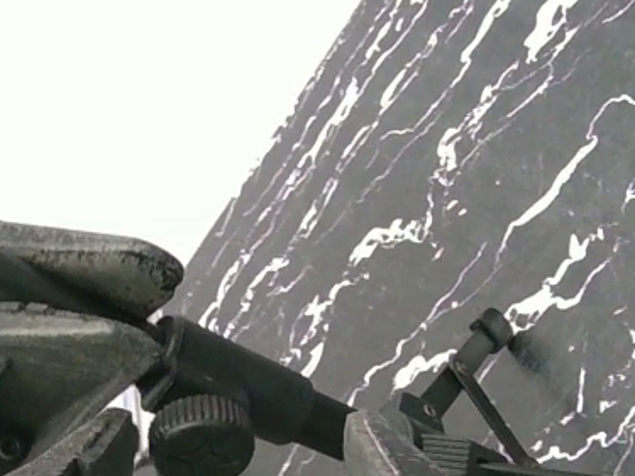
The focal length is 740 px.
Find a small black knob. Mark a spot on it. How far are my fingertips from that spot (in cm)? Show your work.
Where the fingertips would meet: pixel (235, 425), depth ≈ 14.9 cm
Small black knob: pixel (200, 432), depth ≈ 14.8 cm
Forward = object depth - fingertip depth = 14.8 - 14.9 = -0.1 cm
Right of the fingertips ≈ -0.7 cm
Down from the fingertips ≈ 0.1 cm
Distance = √(forward² + right² + down²) = √((-0.1)² + (-0.7)² + 0.1²) = 0.7 cm
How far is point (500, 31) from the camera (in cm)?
40.1
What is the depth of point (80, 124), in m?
0.615
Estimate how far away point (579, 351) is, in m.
0.268
